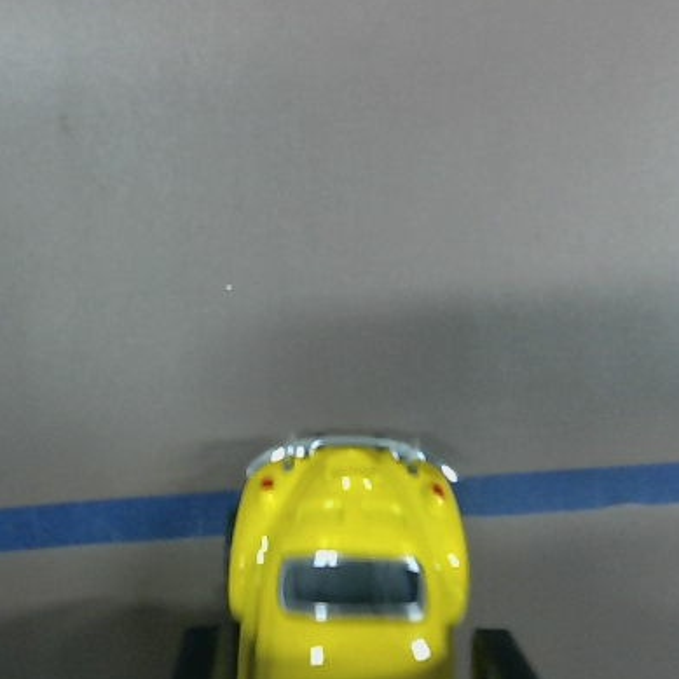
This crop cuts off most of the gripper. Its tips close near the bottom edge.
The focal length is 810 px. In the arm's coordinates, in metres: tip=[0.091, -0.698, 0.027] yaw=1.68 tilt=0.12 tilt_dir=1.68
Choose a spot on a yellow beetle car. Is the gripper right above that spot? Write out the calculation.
Yellow beetle car: pixel (349, 548)
Spot straight below the gripper: (345, 675)
Gap right in the image ≈ 0.000 m
Gap up in the image ≈ 0.028 m
Image right, in the arm's axes = (cos(yaw), sin(yaw)) = (cos(1.68), sin(1.68)) = (-0.109, 0.994)
Image up, in the arm's axes = (-sin(yaw), cos(yaw)) = (-0.994, -0.109)
Move = gap right · image right + gap up · image up = 0.000 · (-0.109, 0.994) + 0.028 · (-0.994, -0.109) = (-0.028, -0.003) m
New position = tip + move = (0.091, -0.698) + (-0.028, -0.003) = (0.063, -0.701) m
Length of the move = √((-0.028)² + (-0.003)²) = 0.028 m
Lined up (within 0.02 m)? 0.028 ≥ 0.02, so no
